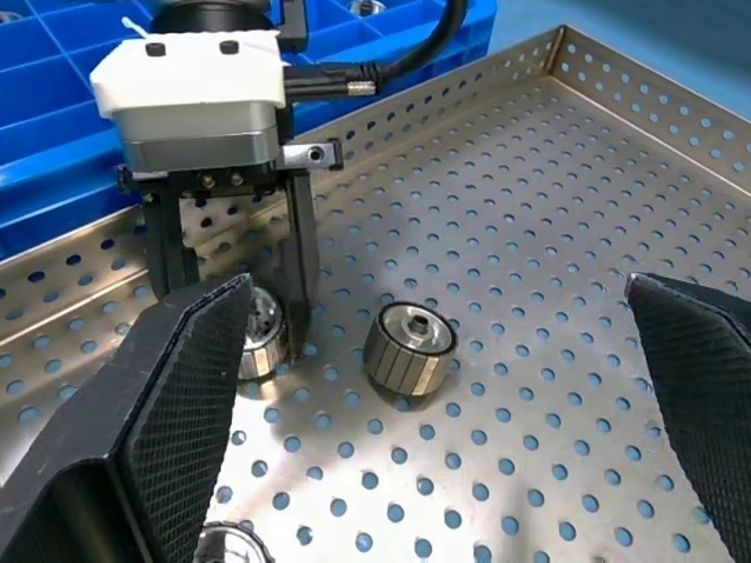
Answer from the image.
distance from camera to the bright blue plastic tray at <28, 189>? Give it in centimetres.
22.0 centimetres.
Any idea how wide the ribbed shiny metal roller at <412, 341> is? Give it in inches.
1.3 inches.
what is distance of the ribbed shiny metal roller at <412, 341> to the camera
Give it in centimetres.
21.7 centimetres.
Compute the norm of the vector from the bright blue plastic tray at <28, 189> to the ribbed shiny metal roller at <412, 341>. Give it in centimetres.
16.9 centimetres.
